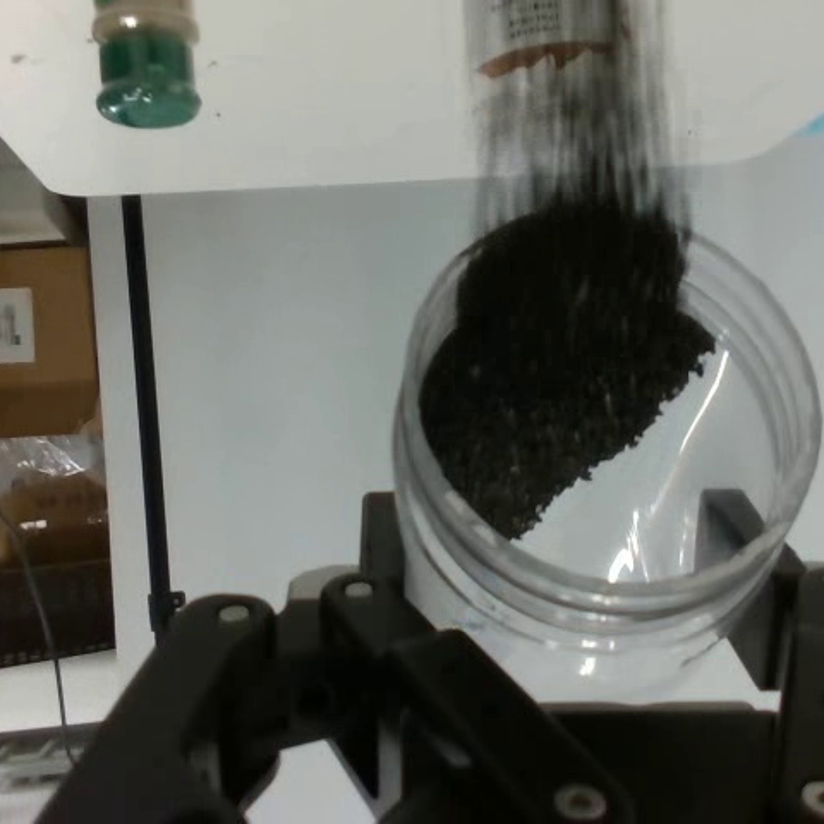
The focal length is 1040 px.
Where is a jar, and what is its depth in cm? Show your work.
Pixel: (146, 38)
Edges: (101, 65), (192, 62)
Apparent span = sqrt((192 - 101)^2 + (65 - 62)^2) = 91 px
Actual span ≈ 3.2 cm
Distance = focal length * actual span / apparent span = 1040 * 3.2 / 91 = 36.6 cm
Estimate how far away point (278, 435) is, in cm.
113.7
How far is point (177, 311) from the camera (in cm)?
113.4
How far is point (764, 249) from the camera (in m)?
1.11
